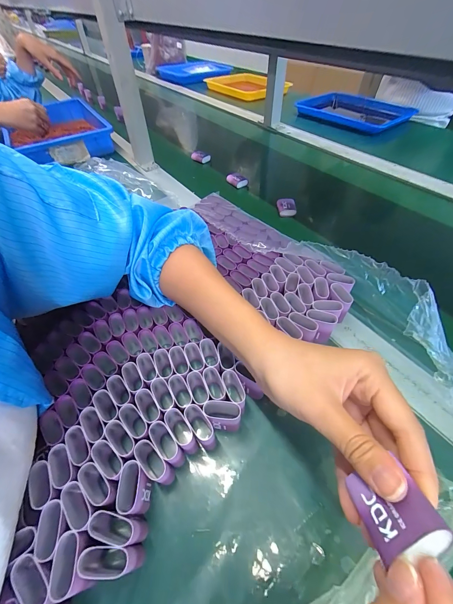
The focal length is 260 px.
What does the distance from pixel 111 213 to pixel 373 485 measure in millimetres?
284

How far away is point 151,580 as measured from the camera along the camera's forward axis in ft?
0.66

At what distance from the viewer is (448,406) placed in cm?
26.8

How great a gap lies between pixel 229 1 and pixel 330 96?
78.7 centimetres

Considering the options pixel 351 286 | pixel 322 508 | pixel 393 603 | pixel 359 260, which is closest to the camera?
pixel 393 603

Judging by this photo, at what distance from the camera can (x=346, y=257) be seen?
0.30 meters

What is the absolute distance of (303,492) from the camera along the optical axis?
0.759 ft

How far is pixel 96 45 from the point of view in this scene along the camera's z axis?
1891 millimetres

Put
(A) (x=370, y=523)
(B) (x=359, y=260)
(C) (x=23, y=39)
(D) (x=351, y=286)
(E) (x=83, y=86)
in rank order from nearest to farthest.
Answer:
(A) (x=370, y=523) → (B) (x=359, y=260) → (D) (x=351, y=286) → (C) (x=23, y=39) → (E) (x=83, y=86)

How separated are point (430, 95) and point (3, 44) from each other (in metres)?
2.25

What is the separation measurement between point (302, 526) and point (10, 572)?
214 mm

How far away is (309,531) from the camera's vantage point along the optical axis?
213 mm

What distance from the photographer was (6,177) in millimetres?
176

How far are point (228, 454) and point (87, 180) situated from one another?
0.30m

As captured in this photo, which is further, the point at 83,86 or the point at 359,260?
the point at 83,86

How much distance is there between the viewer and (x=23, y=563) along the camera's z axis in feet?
0.60

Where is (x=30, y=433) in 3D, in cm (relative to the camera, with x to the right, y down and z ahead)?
(-16.1, 10.8, 21.4)

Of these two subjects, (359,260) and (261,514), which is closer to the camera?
(261,514)

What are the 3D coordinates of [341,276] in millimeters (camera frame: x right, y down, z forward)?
(150, -33, 338)

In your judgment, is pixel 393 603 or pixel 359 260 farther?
pixel 359 260

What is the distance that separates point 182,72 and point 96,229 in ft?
5.14

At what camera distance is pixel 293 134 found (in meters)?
0.79

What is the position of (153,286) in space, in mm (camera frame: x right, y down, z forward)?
(-83, -18, 293)
